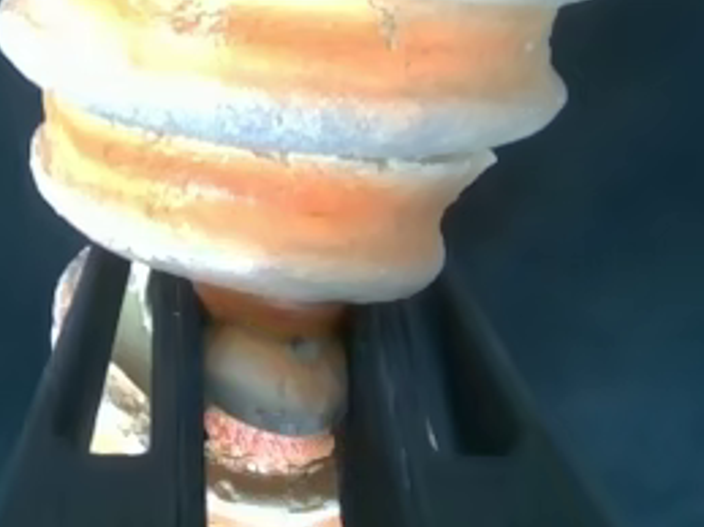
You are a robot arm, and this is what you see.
The point at (63, 416) appears at a camera distance of 7.8 centimeters.
In camera coordinates, the point at (17, 397) has a depth of 20.3 centimeters.
Of the point at (164, 517) and the point at (602, 335), nearest the camera position is the point at (164, 517).
